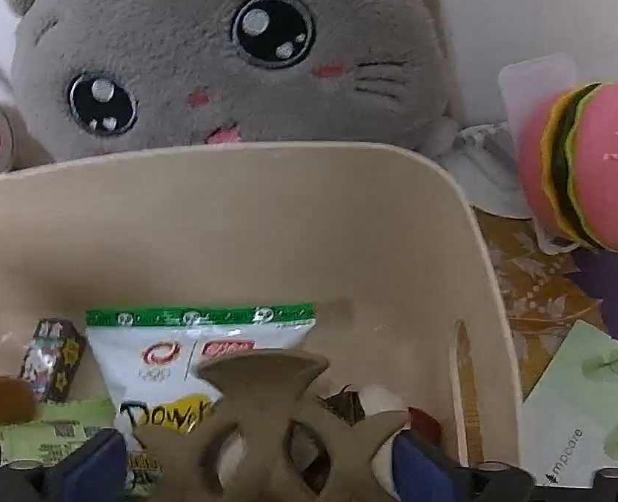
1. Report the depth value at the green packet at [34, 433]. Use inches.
It's about 8.0 inches away.
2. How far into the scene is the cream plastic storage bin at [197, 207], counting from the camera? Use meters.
It's about 0.244 meters away.
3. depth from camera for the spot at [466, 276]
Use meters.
Roughly 0.199 meters from the viewpoint.
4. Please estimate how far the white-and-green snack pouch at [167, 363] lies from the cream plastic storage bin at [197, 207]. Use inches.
Straight line: 2.8 inches.
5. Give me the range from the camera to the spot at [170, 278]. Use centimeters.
I'd estimate 27.1 centimeters.
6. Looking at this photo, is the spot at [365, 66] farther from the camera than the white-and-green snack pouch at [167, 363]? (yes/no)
yes
